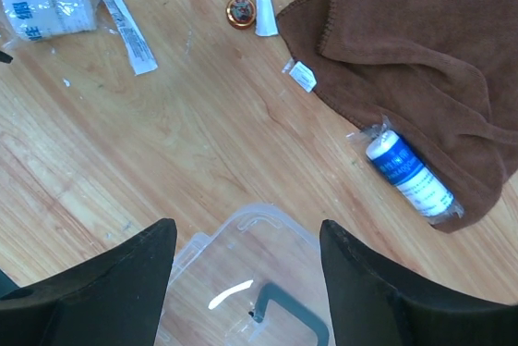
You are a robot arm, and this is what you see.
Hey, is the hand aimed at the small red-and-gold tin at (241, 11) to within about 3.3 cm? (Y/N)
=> Y
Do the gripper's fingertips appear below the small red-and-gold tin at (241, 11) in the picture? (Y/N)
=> Y
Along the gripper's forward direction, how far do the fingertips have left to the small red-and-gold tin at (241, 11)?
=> 22.2 cm
